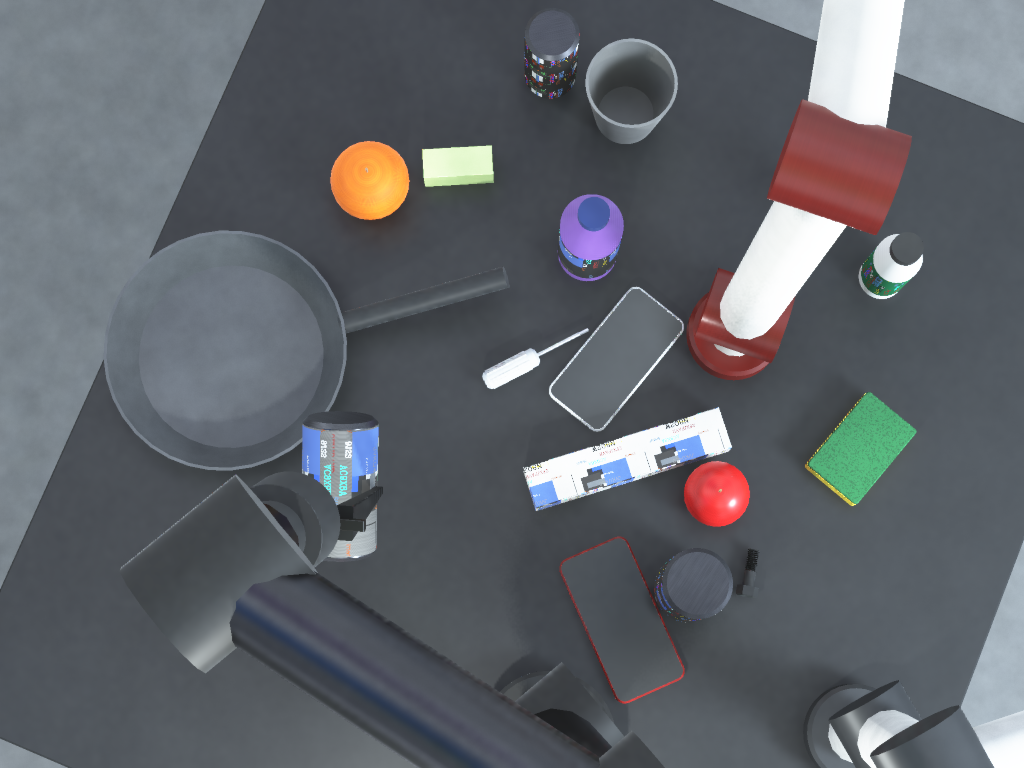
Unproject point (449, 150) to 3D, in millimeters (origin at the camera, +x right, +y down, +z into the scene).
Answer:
(-63, -234, 1984)

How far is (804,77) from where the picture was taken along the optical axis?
2032mm

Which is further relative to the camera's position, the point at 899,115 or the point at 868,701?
the point at 899,115

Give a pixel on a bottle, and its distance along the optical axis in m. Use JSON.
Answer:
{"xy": [590, 237], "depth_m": 1.860}

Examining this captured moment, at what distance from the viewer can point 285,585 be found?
1.409 meters

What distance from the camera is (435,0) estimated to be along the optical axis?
204.5 centimetres

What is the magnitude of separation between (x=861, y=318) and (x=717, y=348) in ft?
0.521

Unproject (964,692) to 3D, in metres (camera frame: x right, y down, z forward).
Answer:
(0.444, 0.303, 1.941)

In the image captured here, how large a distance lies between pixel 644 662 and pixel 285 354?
47.1 centimetres

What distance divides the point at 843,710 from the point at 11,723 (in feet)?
2.648

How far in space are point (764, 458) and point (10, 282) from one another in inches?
54.81

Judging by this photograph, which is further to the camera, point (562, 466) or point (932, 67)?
point (932, 67)

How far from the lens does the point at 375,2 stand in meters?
2.045

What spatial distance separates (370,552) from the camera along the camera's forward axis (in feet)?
5.673

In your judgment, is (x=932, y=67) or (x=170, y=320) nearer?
(x=170, y=320)

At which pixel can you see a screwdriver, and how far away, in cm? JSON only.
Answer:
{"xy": [519, 364], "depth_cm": 197.0}

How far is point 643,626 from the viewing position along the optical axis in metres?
1.943

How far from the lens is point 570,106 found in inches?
79.85

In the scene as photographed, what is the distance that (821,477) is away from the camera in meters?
1.954
